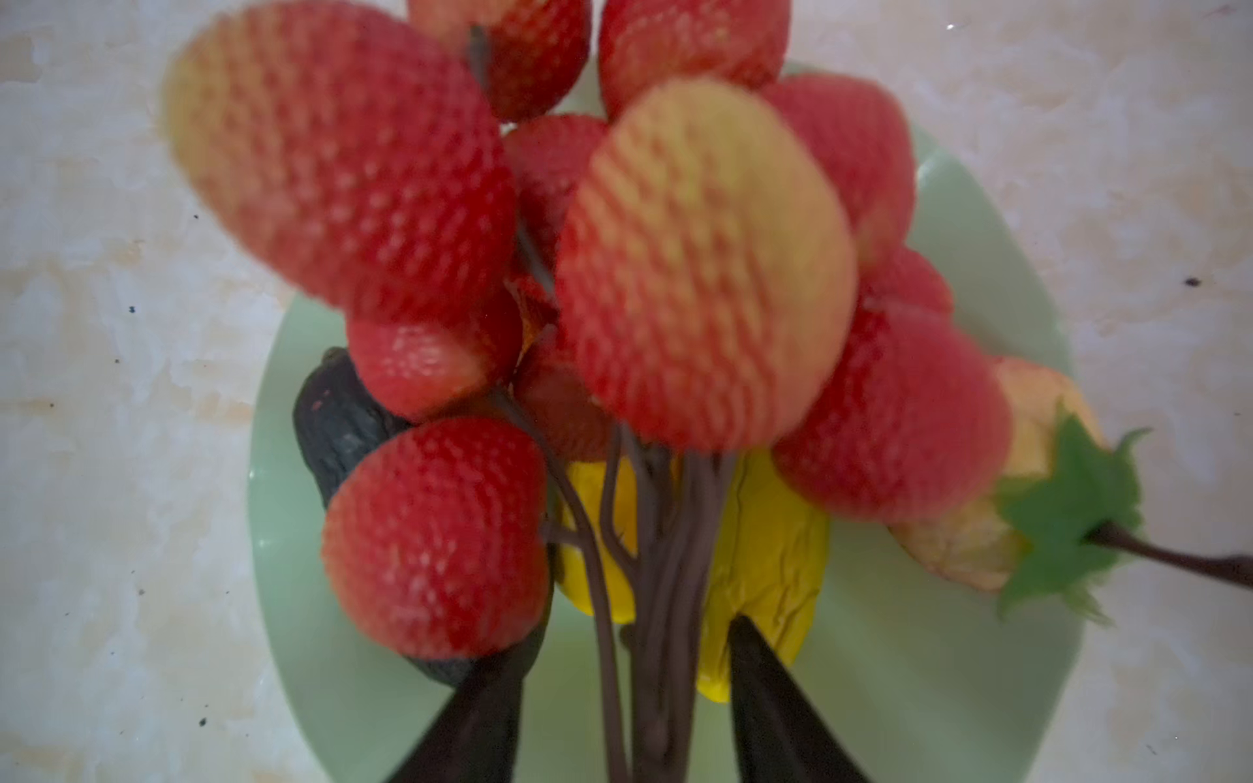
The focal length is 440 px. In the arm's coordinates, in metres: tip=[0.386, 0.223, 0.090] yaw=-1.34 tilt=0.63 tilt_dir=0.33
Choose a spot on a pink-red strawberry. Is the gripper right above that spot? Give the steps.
Pink-red strawberry: at (433, 547)
Where the gripper would land: (617, 643)
Gap right in the picture ≈ -0.025 m
Gap up in the picture ≈ 0.023 m
Picture right, in the arm's axes = (cos(yaw), sin(yaw)) = (cos(-1.34), sin(-1.34)) = (0.229, -0.973)
Picture up, in the arm's axes = (-sin(yaw), cos(yaw)) = (0.973, 0.229)
Move = gap right * picture right + gap up * picture up = -0.025 * (0.229, -0.973) + 0.023 * (0.973, 0.229) = (0.017, 0.030) m
Goal = tip + move = (0.386, 0.223) + (0.017, 0.030) = (0.403, 0.253) m
Length of the move = sqrt(0.017^2 + 0.030^2) = 0.034 m
Lined up (within 0.02 m)? 0.034 >= 0.02, so no
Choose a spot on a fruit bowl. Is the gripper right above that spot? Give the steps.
Fruit bowl: at (933, 686)
Where the gripper would land: (617, 643)
Gap right in the picture ≈ 0.083 m
Gap up in the picture ≈ -0.021 m
Picture right, in the arm's axes = (cos(yaw), sin(yaw)) = (cos(-1.34), sin(-1.34)) = (0.229, -0.973)
Picture up, in the arm's axes = (-sin(yaw), cos(yaw)) = (0.973, 0.229)
Move = gap right * picture right + gap up * picture up = 0.083 * (0.229, -0.973) + (-0.021) * (0.973, 0.229) = (-0.001, -0.086) m
Goal = tip + move = (0.386, 0.223) + (-0.001, -0.086) = (0.385, 0.137) m
Length of the move = sqrt((-0.001)^2 + (-0.086)^2) = 0.086 m
Lined up (within 0.02 m)? 0.086 >= 0.02, so no
